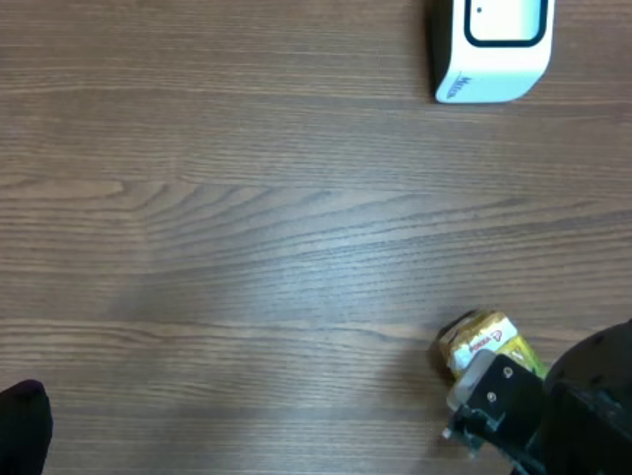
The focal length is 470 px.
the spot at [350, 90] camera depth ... 44.9 cm
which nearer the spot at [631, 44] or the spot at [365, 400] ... the spot at [365, 400]
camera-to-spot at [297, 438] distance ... 39.5 cm
